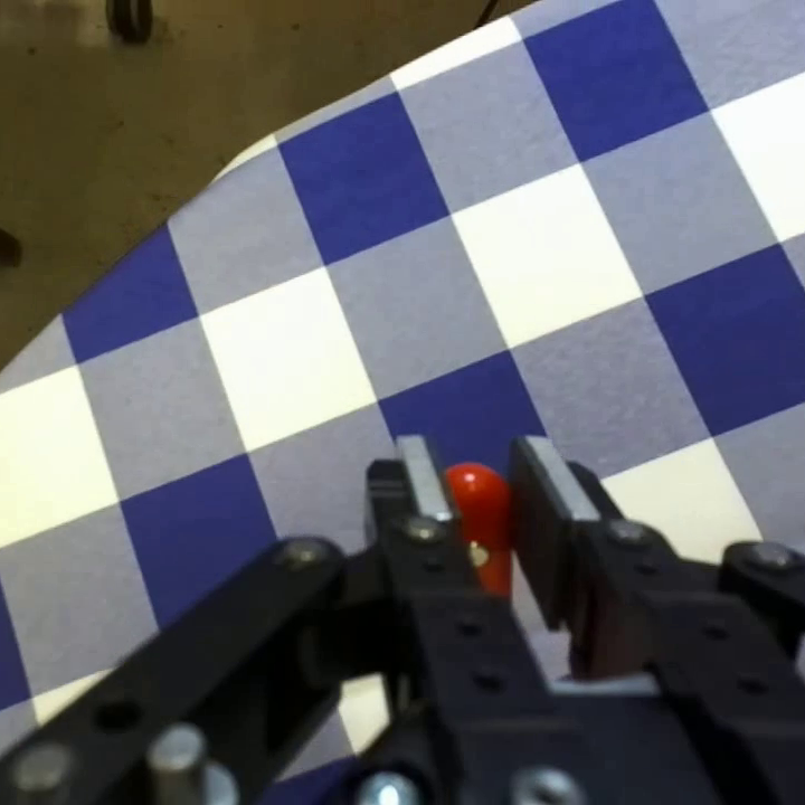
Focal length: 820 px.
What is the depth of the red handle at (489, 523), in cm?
15.9
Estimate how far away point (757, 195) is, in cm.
23.3
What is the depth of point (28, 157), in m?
1.069
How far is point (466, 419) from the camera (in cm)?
23.2
